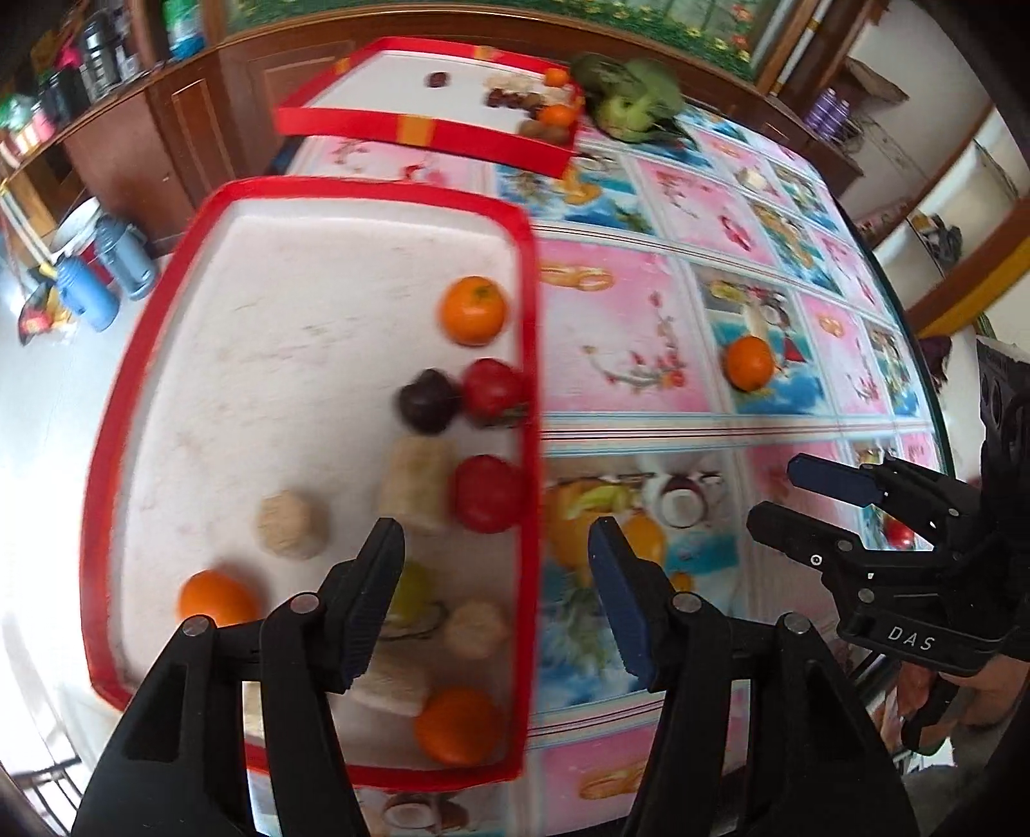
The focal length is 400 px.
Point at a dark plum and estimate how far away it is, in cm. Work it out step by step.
Location: (429, 400)
Opposite edges: (405, 426), (452, 379)
Apparent size = sqrt((452 - 405)^2 + (426 - 379)^2) = 66 px
True size ≈ 2.9 cm
Distance = focal length * true size / apparent size = 400 * 2.9 / 66 = 17.6 cm
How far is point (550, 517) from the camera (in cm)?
18.3
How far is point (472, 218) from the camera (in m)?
0.221
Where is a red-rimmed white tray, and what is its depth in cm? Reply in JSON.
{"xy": [530, 335], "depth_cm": 19.0}
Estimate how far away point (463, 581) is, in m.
0.160
